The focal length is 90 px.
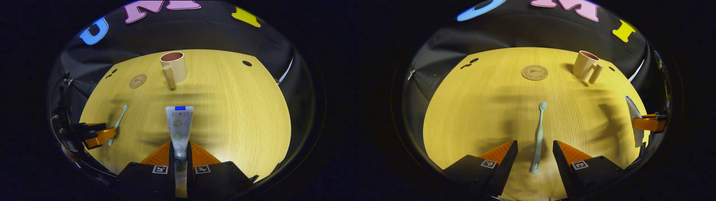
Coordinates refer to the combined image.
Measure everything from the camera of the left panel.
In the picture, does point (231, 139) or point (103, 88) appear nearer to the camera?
point (231, 139)

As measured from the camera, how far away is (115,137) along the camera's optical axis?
0.232 metres

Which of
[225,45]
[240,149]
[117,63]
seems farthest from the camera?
[117,63]

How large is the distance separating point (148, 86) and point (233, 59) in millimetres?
432

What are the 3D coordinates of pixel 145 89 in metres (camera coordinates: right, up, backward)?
(-0.133, 0.060, -0.323)

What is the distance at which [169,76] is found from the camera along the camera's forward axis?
23.2 centimetres

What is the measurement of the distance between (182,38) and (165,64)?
29.4cm

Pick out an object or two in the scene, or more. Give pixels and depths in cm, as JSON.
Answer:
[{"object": "beige cup", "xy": [174, 67], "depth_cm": 24.7}, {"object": "desktop", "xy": [237, 111], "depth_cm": 21.4}, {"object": "white toothpaste tube", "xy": [179, 125], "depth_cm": 11.3}, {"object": "round brown coaster", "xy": [137, 81], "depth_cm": 36.0}, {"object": "toothbrush", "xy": [118, 124], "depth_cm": 25.4}]

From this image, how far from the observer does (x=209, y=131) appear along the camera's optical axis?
0.670ft

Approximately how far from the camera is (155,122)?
9.55 inches

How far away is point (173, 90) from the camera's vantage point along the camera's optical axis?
0.963ft

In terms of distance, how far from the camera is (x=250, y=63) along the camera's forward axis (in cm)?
31.7

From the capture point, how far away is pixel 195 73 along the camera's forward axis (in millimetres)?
322

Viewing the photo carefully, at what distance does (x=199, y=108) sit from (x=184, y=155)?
6.16 inches

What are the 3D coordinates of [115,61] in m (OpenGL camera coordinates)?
(-0.534, 0.393, -0.522)

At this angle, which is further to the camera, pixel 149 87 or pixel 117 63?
pixel 117 63

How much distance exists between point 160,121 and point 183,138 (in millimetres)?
141

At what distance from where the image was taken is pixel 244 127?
0.609ft
